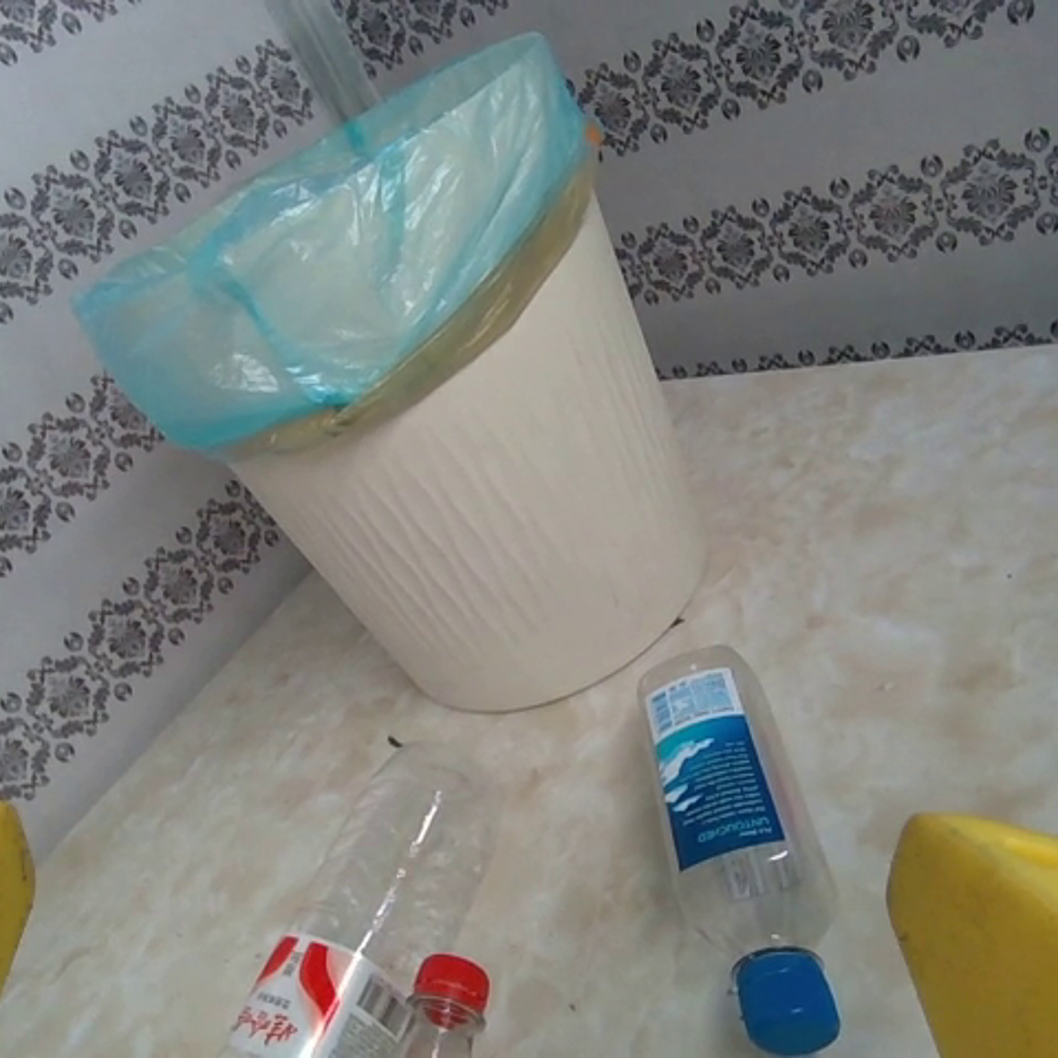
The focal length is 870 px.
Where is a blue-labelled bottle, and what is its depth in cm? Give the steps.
Location: (754, 882)
Opposite edges: (672, 881), (815, 829)
Span in pixels = sqrt((815 - 672)**2 + (881 - 829)**2) = 152 px
Actual span ~ 5.7 cm
Depth = focal length * actual span / span in pixels = 870 * 5.7 / 152 = 32.6 cm
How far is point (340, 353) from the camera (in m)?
0.35
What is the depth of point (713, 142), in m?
0.64
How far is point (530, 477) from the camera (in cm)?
41.0
